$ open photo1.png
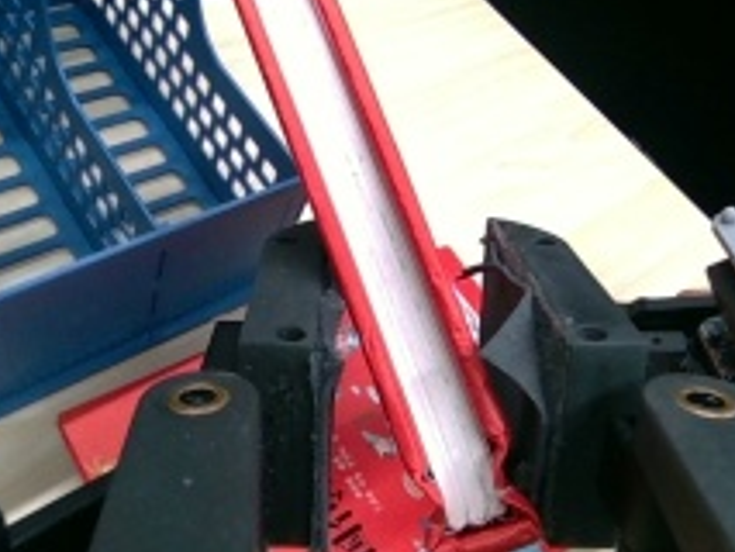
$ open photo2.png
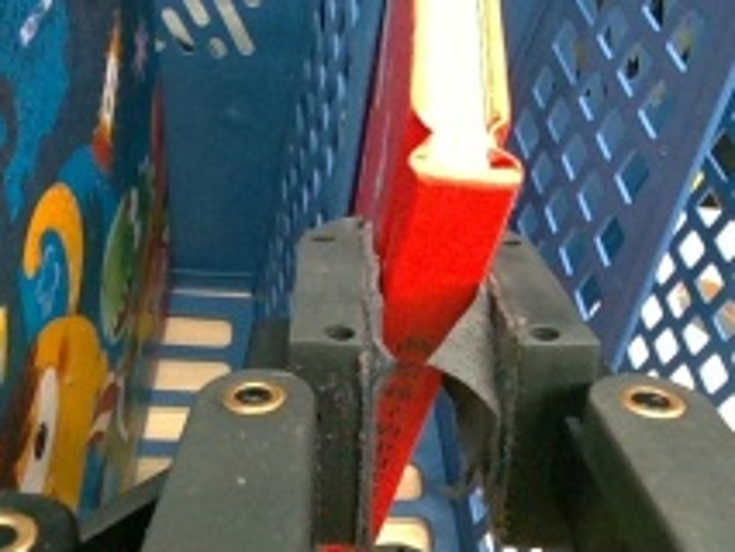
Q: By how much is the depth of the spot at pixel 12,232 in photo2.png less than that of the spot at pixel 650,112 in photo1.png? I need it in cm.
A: 116.3
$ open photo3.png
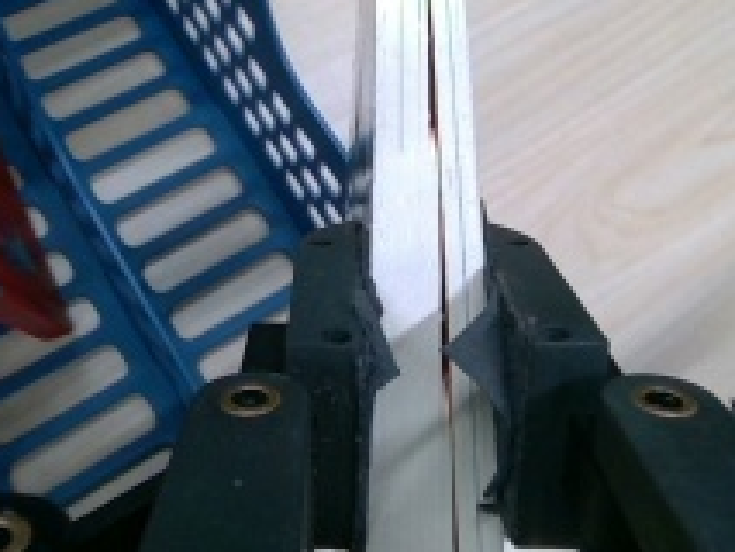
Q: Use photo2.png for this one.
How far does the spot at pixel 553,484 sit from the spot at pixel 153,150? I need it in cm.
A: 21.9
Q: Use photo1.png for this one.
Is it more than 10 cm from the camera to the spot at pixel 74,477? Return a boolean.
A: true
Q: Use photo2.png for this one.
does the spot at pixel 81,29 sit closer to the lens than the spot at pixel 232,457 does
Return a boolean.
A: false
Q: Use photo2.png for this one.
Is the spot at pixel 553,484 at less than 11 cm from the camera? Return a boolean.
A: true
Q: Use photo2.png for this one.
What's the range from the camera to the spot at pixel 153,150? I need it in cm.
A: 26.7
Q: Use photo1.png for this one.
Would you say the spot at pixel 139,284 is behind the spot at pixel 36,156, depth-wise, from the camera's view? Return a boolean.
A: false
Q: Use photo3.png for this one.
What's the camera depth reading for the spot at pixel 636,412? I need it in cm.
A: 7.2
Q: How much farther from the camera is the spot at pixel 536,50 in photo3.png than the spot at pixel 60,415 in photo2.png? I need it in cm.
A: 21.5
